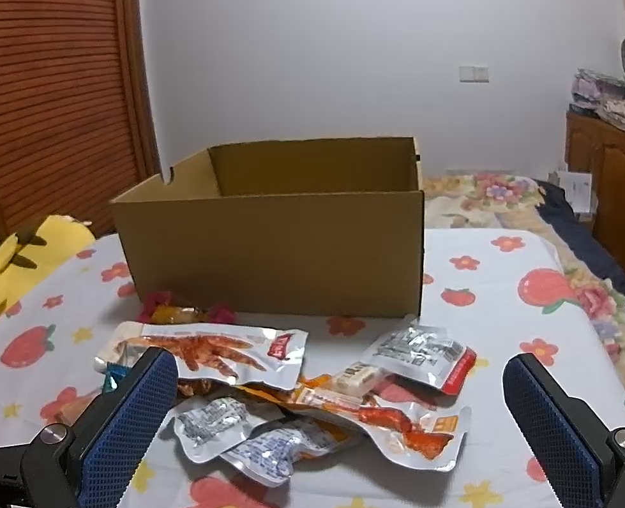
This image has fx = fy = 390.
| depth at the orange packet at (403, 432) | 8.6 inches |
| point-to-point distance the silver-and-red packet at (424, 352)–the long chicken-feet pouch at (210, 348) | 6.3 inches |
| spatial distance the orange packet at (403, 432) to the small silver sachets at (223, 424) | 4.6 inches |
